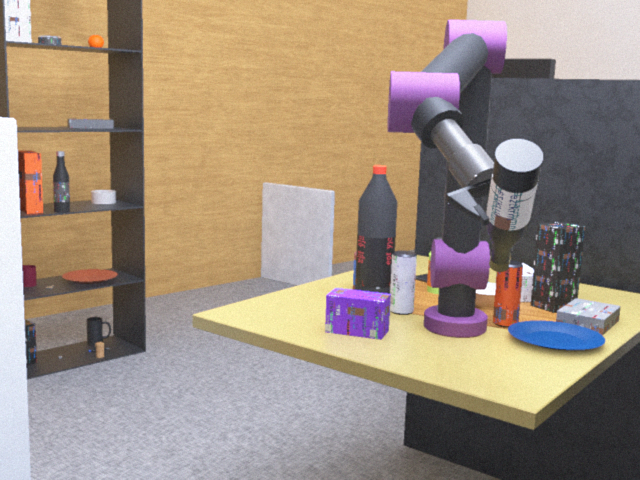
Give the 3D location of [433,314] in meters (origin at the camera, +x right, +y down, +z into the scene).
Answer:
(0.229, 0.151, 1.529)

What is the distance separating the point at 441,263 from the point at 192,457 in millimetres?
1220

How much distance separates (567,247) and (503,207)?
2.418 feet

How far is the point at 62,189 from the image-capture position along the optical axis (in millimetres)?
2890

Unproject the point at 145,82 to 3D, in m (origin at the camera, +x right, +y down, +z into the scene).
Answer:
(-0.899, -0.812, 3.897)

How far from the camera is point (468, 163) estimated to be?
109.5cm

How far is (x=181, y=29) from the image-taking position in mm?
3995

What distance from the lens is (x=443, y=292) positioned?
59.87 inches

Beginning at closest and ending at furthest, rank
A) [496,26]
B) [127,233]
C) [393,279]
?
[496,26], [393,279], [127,233]

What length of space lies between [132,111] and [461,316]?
203.4cm

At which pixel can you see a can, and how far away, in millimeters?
(403, 282), 1624 millimeters

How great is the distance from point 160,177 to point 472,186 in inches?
124.28

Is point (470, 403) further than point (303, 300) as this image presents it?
No

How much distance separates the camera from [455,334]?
1492 mm

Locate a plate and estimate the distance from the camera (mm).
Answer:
[556,335], 1520 mm

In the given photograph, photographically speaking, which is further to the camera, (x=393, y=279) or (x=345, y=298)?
(x=393, y=279)

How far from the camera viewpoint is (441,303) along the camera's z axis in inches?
60.21

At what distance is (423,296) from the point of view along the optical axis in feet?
5.92

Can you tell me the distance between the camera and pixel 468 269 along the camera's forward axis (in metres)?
1.48
